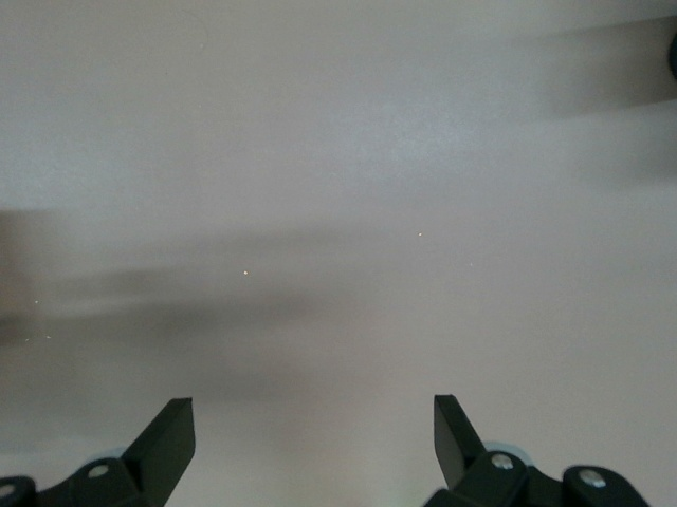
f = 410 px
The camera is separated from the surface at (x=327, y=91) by 52.5 cm.
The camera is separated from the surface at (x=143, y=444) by 11.6 cm.
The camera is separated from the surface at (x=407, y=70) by 51.6 cm.
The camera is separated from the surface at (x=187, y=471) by 63.8 cm.
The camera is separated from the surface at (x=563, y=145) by 52.5 cm.
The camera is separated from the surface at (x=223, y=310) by 58.6 cm.
